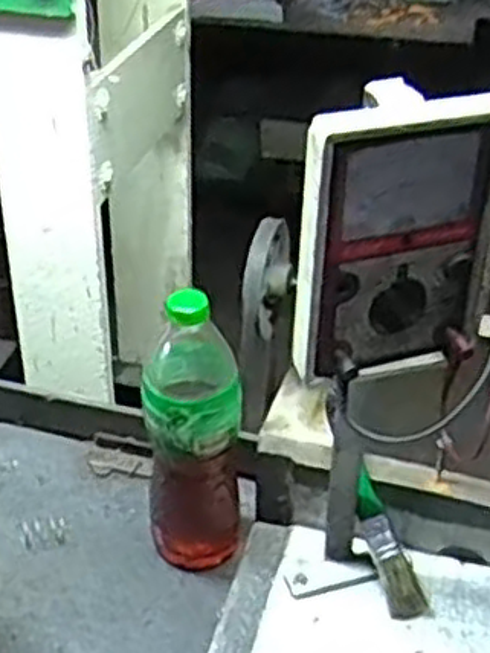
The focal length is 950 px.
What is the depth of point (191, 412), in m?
0.750
